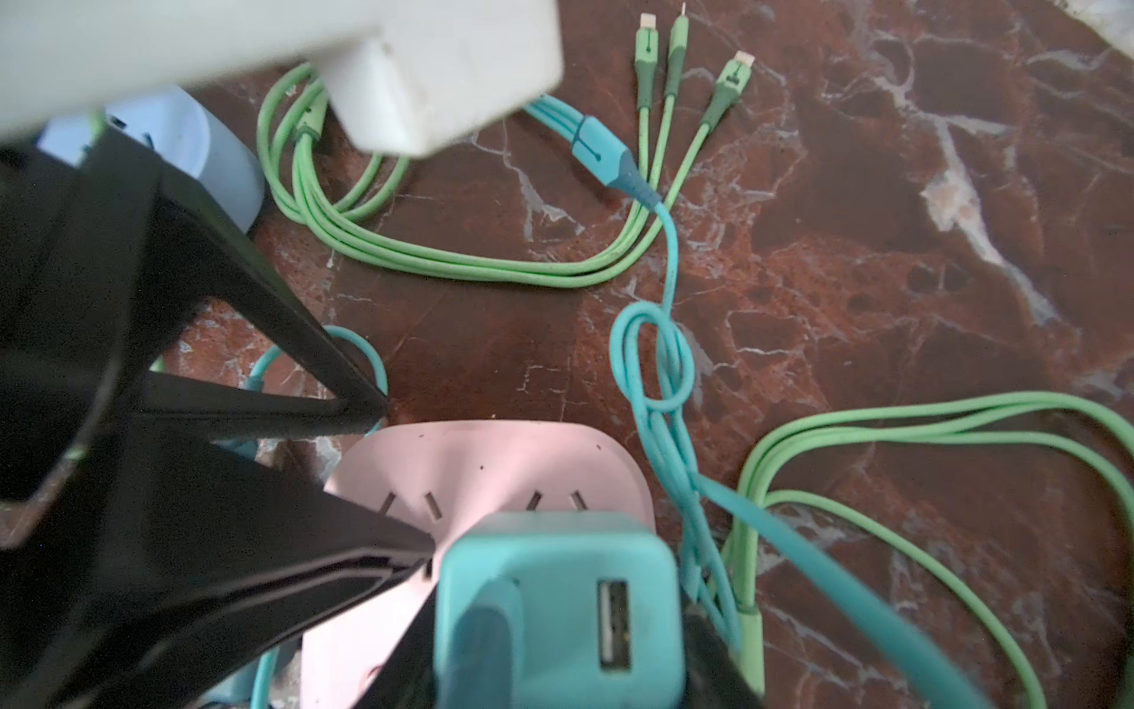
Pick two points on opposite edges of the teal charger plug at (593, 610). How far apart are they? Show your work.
Actual span ≈ 3.9 cm
Edge pixels: (436, 610), (680, 610)
Span in pixels = 680 - 436 = 244 px
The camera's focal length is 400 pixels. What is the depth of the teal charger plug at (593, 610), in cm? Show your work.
Depth = focal length × actual span / span in pixels = 400 × 3.9 / 244 = 6.4 cm
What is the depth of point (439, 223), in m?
0.163
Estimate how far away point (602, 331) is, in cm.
15.3
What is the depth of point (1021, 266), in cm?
15.2
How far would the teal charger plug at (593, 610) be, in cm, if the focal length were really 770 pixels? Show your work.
Depth = focal length × actual span / span in pixels = 770 × 3.9 / 244 = 12.3 cm
